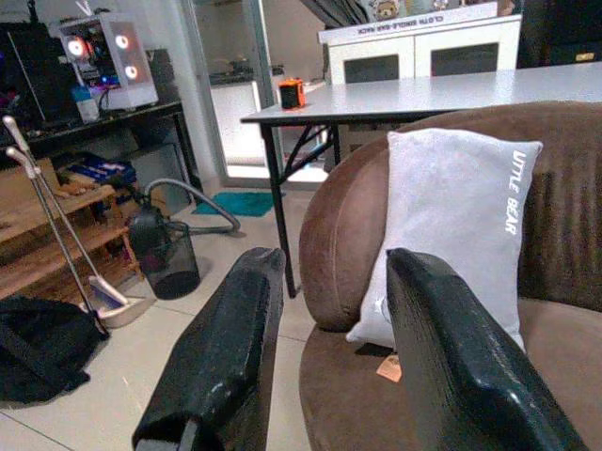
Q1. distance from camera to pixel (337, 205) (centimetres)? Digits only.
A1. 74.8

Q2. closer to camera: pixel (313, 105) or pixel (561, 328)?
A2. pixel (561, 328)

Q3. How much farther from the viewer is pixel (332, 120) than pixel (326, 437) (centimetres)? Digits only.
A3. 45.5

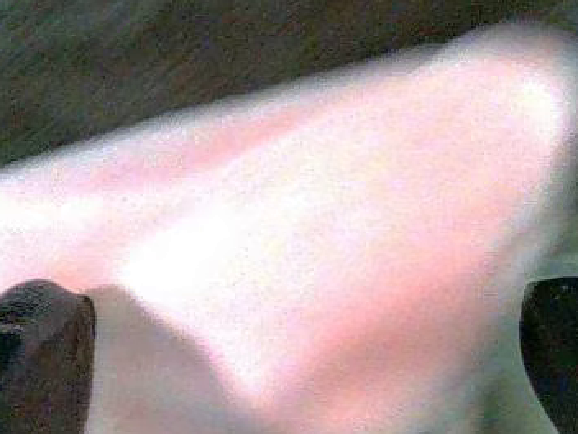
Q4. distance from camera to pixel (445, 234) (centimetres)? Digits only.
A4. 9.3

